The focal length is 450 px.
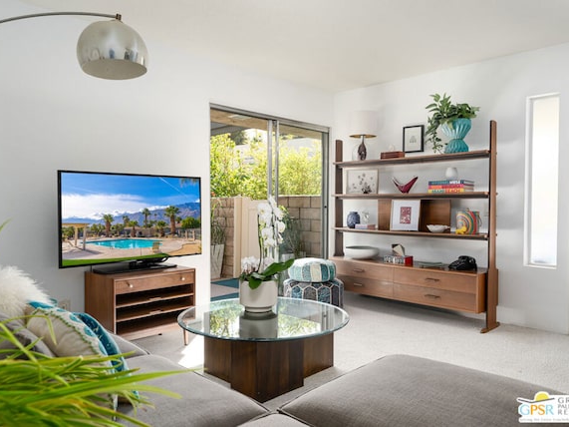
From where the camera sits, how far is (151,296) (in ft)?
11.9

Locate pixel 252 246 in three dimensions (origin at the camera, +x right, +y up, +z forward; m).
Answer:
(-0.39, -0.41, 5.52)

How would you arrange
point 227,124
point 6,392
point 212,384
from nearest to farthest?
1. point 6,392
2. point 212,384
3. point 227,124

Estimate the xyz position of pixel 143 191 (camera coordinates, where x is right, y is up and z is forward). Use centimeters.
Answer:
(-114, 18, 369)

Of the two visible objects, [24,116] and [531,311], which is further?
[531,311]

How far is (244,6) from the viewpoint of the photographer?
128 inches

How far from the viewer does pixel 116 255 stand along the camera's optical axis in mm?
3524

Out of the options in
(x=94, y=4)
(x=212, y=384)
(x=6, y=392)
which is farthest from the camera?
(x=94, y=4)

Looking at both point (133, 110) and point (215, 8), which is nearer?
point (215, 8)

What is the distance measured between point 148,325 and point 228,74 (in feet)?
8.37

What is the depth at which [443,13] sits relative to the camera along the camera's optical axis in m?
3.35

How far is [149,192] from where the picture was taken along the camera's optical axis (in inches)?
147

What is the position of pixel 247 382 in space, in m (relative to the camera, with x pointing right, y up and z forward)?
(-0.21, -0.95, 2.56)

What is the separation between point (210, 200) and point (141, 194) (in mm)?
978

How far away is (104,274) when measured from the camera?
11.3ft

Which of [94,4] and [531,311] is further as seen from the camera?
[531,311]

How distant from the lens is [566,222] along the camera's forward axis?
3.91 m

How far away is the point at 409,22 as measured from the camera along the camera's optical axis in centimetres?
352

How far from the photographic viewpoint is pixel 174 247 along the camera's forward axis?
389 centimetres

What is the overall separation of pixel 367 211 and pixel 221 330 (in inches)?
128

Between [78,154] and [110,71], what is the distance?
1.68 metres

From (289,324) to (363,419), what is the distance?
1128mm

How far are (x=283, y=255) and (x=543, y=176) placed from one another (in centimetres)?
288
